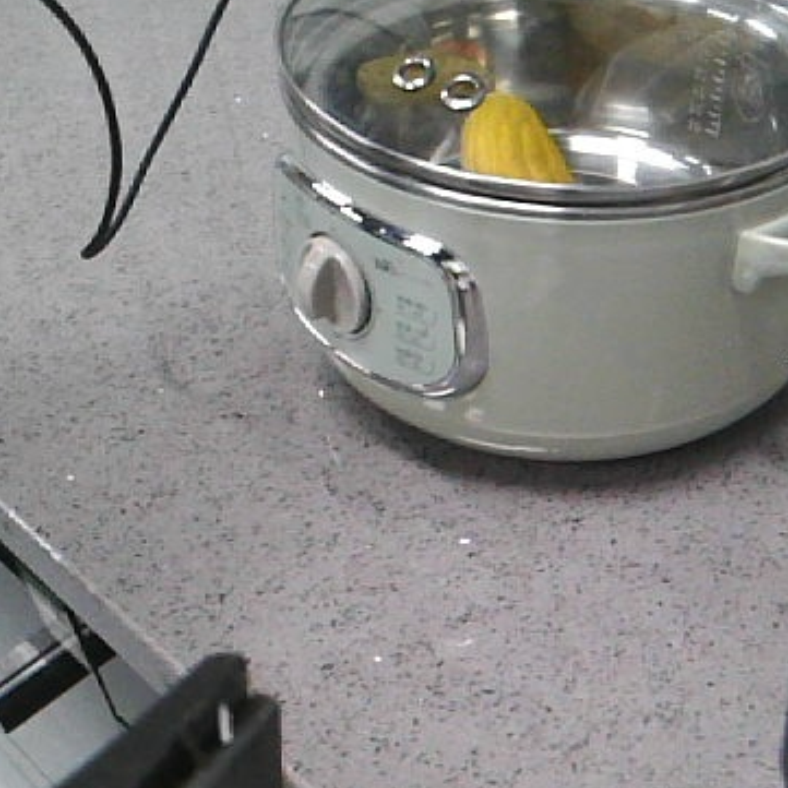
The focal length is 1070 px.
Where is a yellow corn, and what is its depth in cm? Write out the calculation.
Location: (514, 140)
Opposite edges: (463, 125), (558, 142)
Apparent size = sqrt((558 - 463)**2 + (142 - 125)**2) = 97 px
True size ~ 4.4 cm
Distance = focal length * true size / apparent size = 1070 * 4.4 / 97 = 48.5 cm
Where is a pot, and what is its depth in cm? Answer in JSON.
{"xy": [579, 302], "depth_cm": 37.8}
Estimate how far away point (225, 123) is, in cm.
67.8
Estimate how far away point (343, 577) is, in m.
0.416
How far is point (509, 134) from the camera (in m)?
0.481
